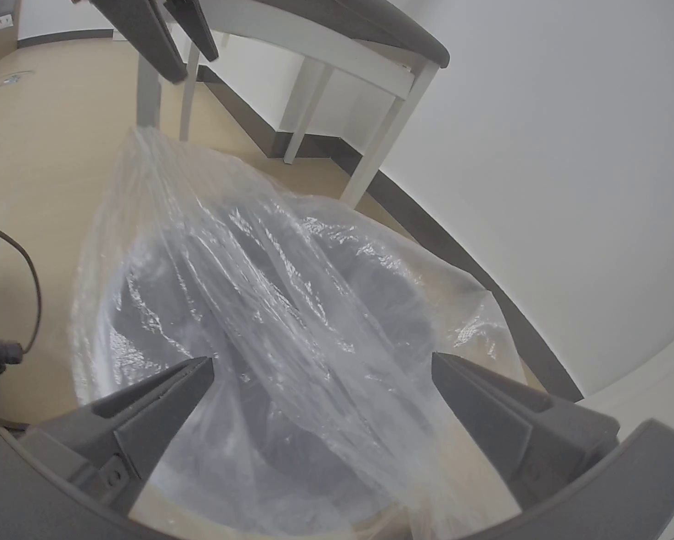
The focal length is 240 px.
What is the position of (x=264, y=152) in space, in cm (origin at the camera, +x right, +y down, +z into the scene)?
(-22.8, -37.2, 67.5)

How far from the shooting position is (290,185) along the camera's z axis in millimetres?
633

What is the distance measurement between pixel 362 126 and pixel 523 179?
533mm

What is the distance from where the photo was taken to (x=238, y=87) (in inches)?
26.91

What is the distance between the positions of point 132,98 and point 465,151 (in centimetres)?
117.6

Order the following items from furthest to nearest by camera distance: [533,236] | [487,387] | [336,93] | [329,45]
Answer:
[336,93] → [533,236] → [329,45] → [487,387]

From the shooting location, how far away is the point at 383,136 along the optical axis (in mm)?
330

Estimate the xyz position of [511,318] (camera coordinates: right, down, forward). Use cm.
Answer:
(51.8, 15.6, 62.3)

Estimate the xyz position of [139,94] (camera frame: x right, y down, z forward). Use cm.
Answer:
(-20.9, -18.1, 15.8)

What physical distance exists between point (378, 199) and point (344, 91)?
0.380 metres

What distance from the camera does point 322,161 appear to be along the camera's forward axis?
2.657ft

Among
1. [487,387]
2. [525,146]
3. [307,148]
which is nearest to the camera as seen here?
[487,387]

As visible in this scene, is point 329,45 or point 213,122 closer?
point 329,45

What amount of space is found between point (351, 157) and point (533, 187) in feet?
1.917

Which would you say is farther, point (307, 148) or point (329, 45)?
point (307, 148)

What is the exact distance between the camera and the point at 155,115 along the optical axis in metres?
0.183

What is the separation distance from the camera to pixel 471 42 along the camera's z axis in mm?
415

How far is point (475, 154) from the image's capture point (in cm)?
54.8

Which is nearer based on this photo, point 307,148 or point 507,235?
point 507,235

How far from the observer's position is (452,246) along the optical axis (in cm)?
68.4

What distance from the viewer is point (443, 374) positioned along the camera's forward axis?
9.2 cm

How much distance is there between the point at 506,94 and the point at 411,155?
1.058 feet

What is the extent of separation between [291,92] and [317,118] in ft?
0.450
